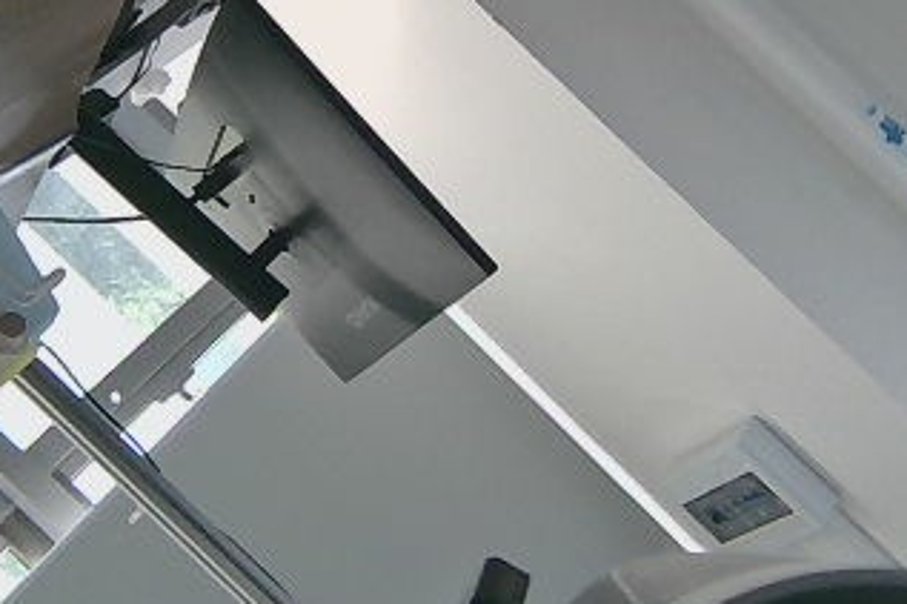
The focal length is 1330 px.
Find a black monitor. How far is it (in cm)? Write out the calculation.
Position in the image: (276, 187)
Edge pixels: (187, 99), (403, 336)
Span in pixels = √((403 − 187)² + (336 − 99)²) = 321 px
Real span ≈ 30.5 cm
Depth = focal length × real span ÷ span in pixels = 1330 × 30.5 ÷ 321 = 126.4 cm
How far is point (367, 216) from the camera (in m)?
1.141
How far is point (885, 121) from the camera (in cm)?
254.8
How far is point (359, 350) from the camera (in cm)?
138.6
